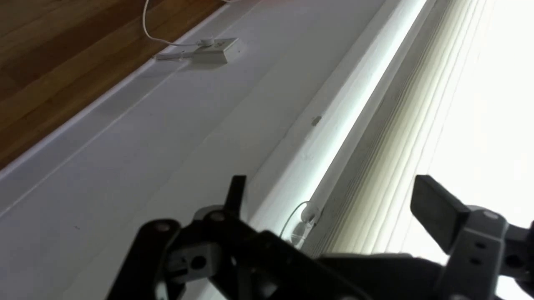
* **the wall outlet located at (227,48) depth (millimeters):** 740
